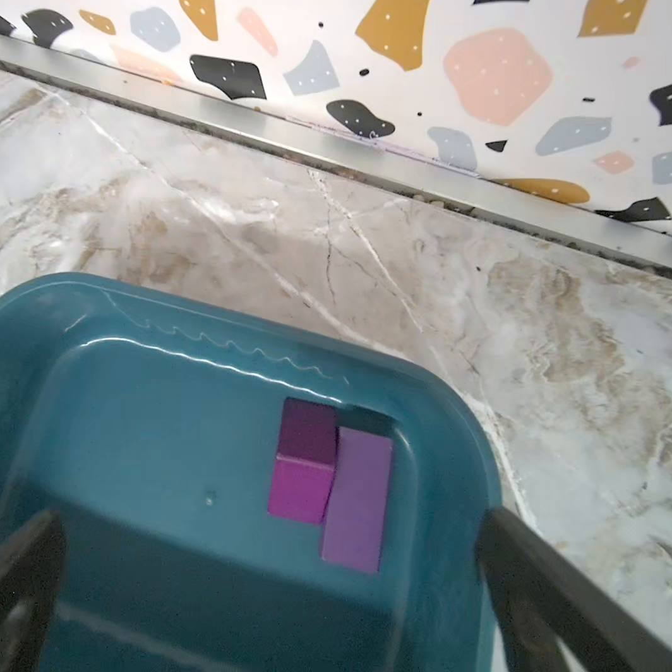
Operator: Imagine sliding the purple brick located at (352, 541) to where the purple cube located at (305, 460) is: how far left/right, up/down and forward/back does it go, by the camera's axes? (in centimeters) Use signs: + is right and up and forward.
Robot: -2.3, 3.8, -0.1
Operator: Does the purple brick located at (352, 541) have a width smaller than 6 centimeters?
Robot: Yes
Operator: In the robot's view, is the purple cube located at (305, 460) wider than 7 centimeters?
Robot: No
